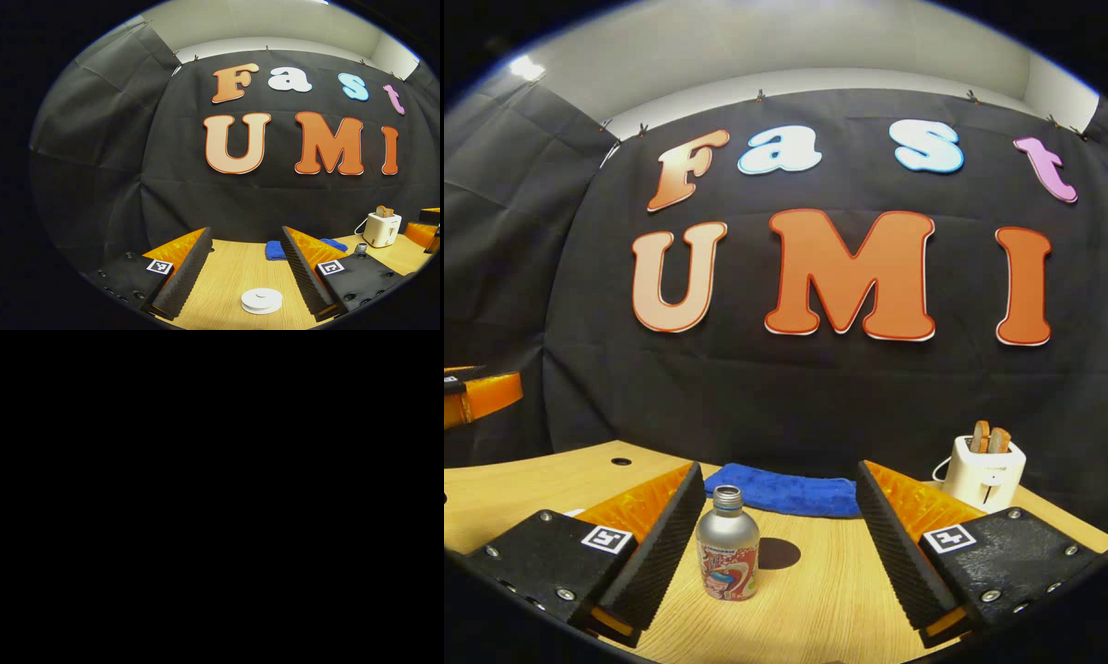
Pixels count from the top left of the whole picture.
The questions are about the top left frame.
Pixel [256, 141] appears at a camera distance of 63.3 centimetres.
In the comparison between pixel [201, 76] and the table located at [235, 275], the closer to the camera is the table located at [235, 275].
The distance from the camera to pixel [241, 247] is 57.7 centimetres.
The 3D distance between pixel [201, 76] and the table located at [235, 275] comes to 109.6 centimetres.
